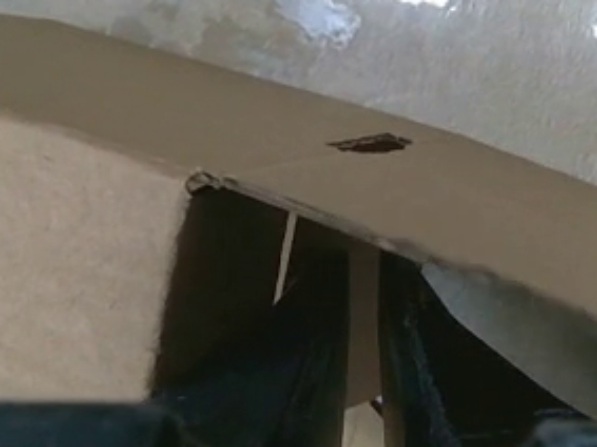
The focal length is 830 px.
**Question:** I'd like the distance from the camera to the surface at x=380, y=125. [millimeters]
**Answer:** 152 millimeters, roughly.

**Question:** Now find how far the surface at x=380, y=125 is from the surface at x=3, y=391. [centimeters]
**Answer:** Estimated: 8.4 centimeters.

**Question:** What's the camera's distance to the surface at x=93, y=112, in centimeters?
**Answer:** About 9.6 centimeters from the camera.

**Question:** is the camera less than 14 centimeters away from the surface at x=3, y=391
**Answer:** yes

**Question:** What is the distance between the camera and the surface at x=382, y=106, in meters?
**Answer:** Estimated at 0.175 meters.

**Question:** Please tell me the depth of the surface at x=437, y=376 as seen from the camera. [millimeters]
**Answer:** That's 88 millimeters.

